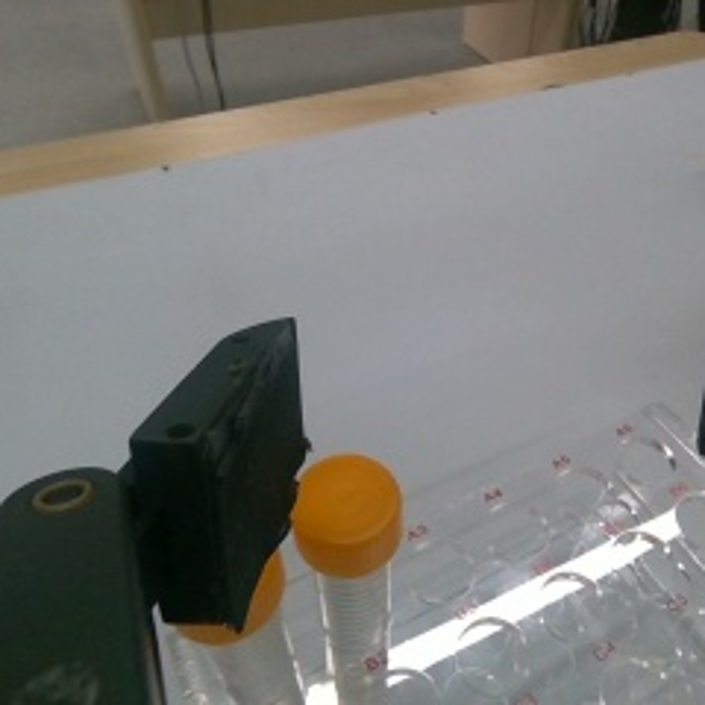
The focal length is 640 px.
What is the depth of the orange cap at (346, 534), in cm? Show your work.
Real span ≈ 2.1 cm
Edge pixels: (346, 456), (346, 577)
Span in pixels = 577 - 456 = 121 px
Distance from the camera = focal length × real span / span in pixels = 640 × 2.1 / 121 = 11.1 cm
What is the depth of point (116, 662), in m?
0.04
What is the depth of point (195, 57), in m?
1.48
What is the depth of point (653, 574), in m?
0.17
